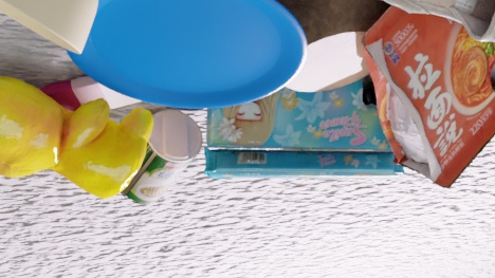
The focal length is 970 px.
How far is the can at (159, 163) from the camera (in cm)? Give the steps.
Opposite edges: (180, 110), (143, 204)
Actual size ≈ 11.7 cm
Size in pixels = √((180 − 143)² + (204 − 110)²) = 101 px
Distance = focal length × actual size / size in pixels = 970 × 11.7 / 101 = 112.4 cm
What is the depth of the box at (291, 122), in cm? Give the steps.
Opposite edges: (204, 172), (402, 167)
Actual size ≈ 22.5 cm
Size in pixels = √((402 − 204)² + (172 − 167)²) = 198 px
Distance = focal length × actual size / size in pixels = 970 × 22.5 / 198 = 110.2 cm
